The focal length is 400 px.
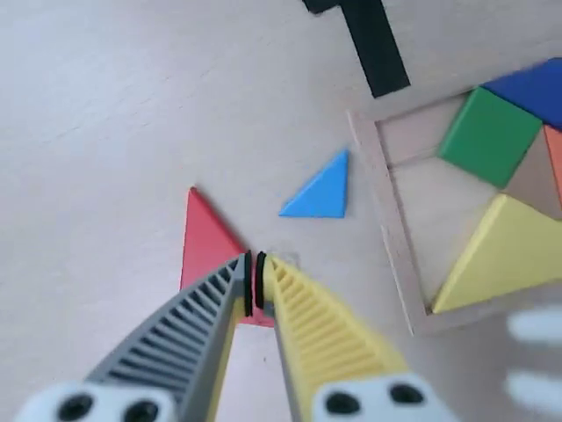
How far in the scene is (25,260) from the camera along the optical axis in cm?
22.6

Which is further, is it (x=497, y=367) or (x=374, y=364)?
(x=497, y=367)

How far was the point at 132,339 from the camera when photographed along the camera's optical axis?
0.087m

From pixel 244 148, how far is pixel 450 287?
12.6 cm

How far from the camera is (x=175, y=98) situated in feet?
0.663

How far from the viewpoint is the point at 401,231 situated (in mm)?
203

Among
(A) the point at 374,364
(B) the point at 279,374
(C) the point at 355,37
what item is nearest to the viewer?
(A) the point at 374,364

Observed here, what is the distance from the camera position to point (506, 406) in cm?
22.2

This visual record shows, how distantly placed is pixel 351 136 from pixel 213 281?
117 mm

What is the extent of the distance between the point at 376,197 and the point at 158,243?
118 millimetres

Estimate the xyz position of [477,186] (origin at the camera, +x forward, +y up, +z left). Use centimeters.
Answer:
(19.9, 1.0, -10.2)

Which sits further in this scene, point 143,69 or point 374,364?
point 143,69

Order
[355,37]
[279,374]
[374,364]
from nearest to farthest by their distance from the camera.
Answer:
[374,364], [355,37], [279,374]

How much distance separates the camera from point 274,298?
0.359 ft

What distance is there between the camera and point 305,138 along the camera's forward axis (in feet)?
0.660

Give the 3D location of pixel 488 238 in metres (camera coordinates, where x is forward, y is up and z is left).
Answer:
(0.197, -0.016, -0.107)

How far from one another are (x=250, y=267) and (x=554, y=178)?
0.162 metres

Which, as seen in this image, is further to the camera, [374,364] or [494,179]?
[494,179]

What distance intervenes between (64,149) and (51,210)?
3.5 cm

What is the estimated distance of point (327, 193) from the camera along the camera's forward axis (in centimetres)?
20.2

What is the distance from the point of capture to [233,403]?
230 millimetres

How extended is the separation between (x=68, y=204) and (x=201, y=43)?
0.364 feet

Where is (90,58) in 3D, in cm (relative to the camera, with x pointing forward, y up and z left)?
(20.2, 7.4, 9.1)
